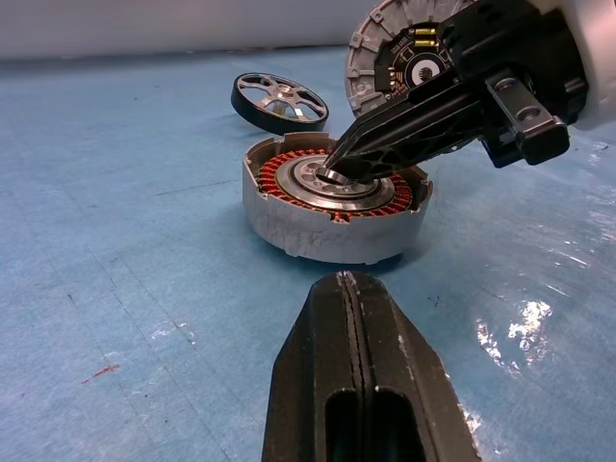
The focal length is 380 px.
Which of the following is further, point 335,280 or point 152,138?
point 152,138

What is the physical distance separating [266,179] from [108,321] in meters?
0.087

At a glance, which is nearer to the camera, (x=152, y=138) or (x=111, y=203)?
(x=111, y=203)

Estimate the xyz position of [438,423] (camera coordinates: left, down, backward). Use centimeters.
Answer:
(-1.9, 2.8, -5.6)

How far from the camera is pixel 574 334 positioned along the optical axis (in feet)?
0.509

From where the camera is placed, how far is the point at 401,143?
0.155 m

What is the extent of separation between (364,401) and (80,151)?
0.815 feet

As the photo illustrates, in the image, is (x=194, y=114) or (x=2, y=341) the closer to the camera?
(x=2, y=341)

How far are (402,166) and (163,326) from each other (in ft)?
0.382

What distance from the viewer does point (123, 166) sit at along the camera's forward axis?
0.760ft

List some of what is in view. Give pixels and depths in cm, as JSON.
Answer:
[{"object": "motor housing", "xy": [332, 209], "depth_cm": 16.6}]

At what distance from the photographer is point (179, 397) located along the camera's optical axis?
11.6cm

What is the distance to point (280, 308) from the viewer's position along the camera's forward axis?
152 mm

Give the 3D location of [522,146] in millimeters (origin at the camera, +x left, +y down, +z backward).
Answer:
(-66, -27, -116)

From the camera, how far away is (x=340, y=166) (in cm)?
17.4

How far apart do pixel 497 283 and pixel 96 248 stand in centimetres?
18.3

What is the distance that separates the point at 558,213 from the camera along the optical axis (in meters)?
0.240

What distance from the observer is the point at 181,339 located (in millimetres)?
134
